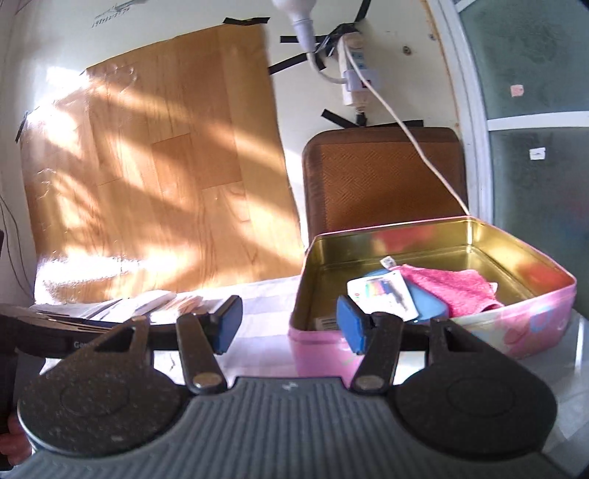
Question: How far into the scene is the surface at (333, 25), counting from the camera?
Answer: 45.2 centimetres

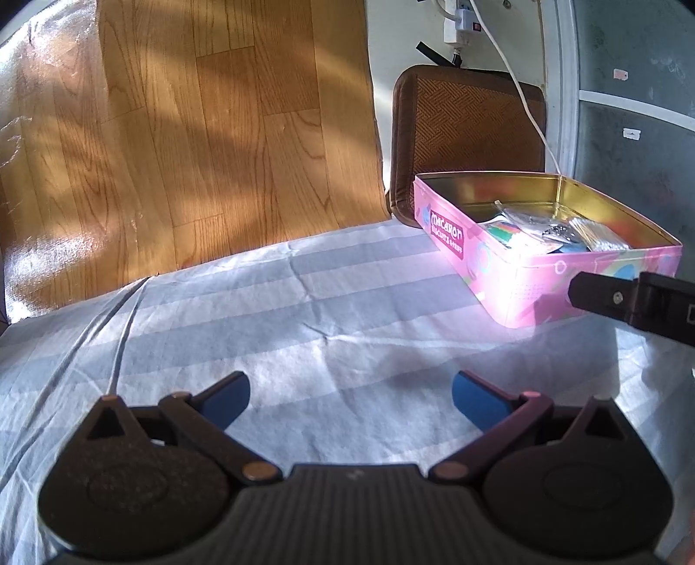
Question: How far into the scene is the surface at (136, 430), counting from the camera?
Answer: 6.4 centimetres

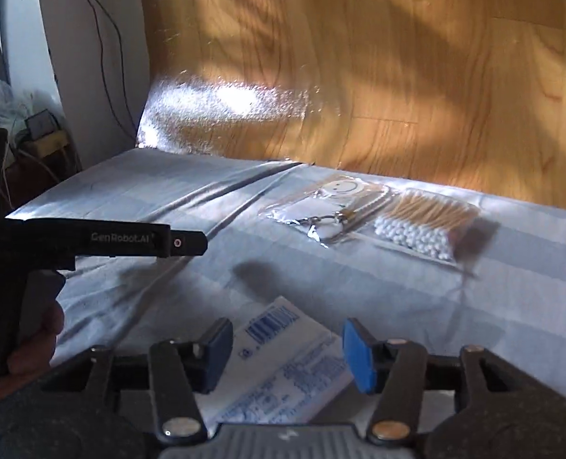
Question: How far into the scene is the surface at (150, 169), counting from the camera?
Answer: 50.5 centimetres

